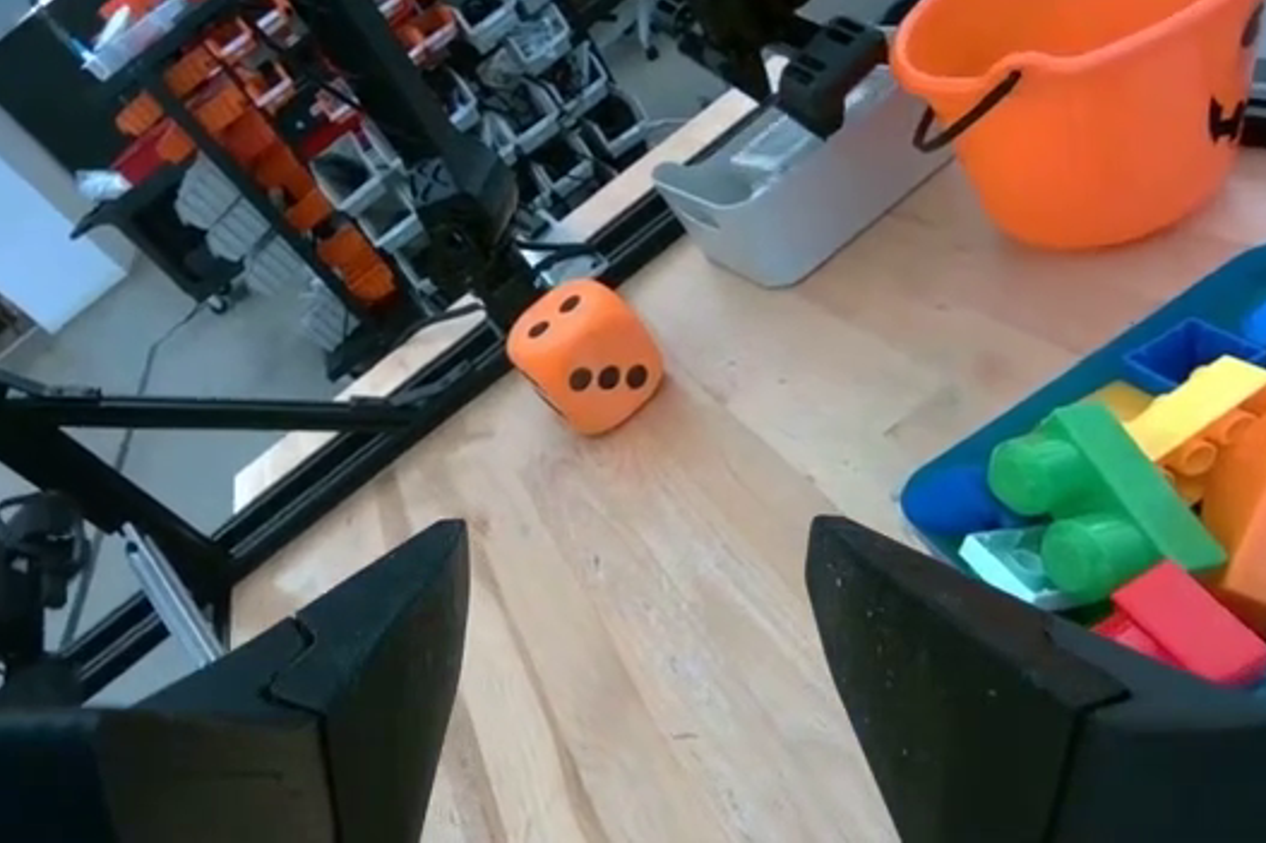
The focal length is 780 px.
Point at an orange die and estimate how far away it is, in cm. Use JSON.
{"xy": [587, 354], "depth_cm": 51.3}
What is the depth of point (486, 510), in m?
0.564
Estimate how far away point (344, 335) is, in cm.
281.7
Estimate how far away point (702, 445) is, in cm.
49.1
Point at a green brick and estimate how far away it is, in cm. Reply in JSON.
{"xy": [1072, 471], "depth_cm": 25.5}
